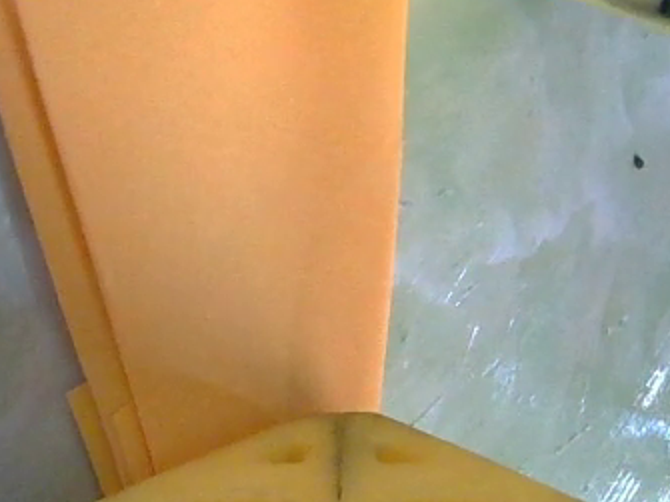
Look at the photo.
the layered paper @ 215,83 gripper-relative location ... 12 mm left; 42 mm up; 2 mm forward
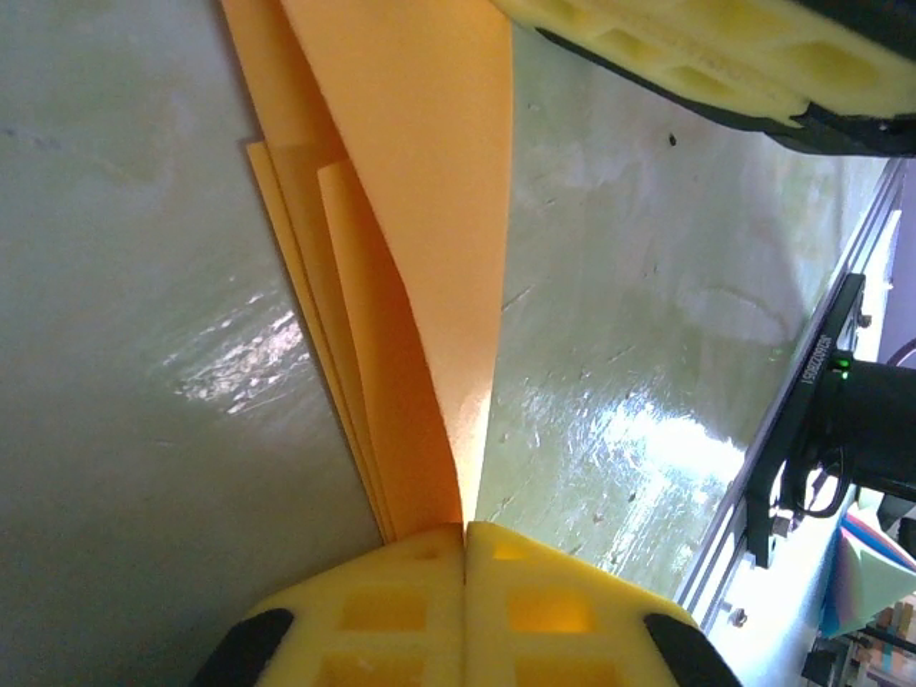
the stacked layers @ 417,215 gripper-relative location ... 7 mm left; 51 mm up; 5 mm forward
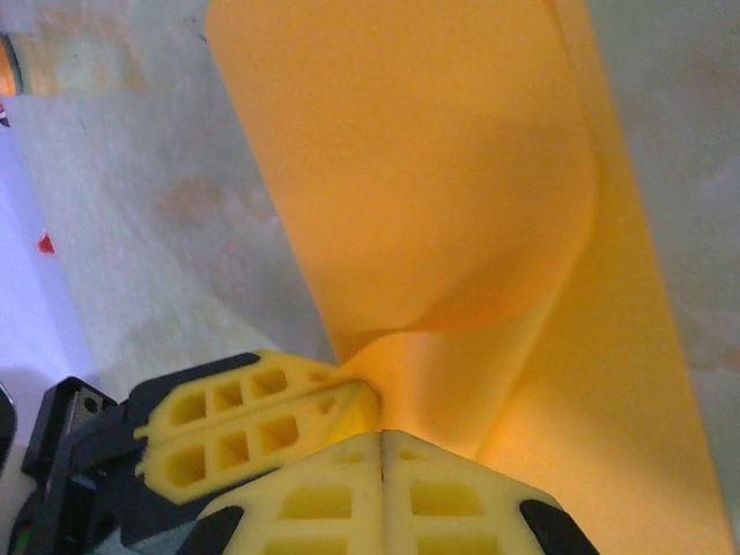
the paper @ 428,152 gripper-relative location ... 11 mm right; 55 mm up; 36 mm forward
